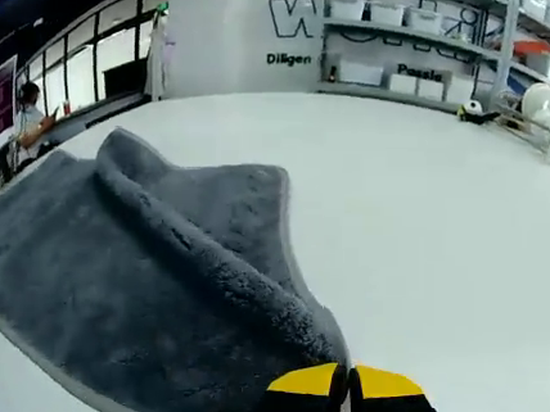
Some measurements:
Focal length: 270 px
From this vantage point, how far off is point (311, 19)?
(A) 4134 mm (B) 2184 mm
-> (B)
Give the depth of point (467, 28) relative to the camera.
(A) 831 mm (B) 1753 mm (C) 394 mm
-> (B)
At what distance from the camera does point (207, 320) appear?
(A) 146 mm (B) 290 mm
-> (A)
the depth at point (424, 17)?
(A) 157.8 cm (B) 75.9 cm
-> (A)
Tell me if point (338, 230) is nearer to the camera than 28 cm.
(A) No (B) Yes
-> (B)
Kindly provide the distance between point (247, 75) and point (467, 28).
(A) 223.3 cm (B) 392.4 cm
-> (A)
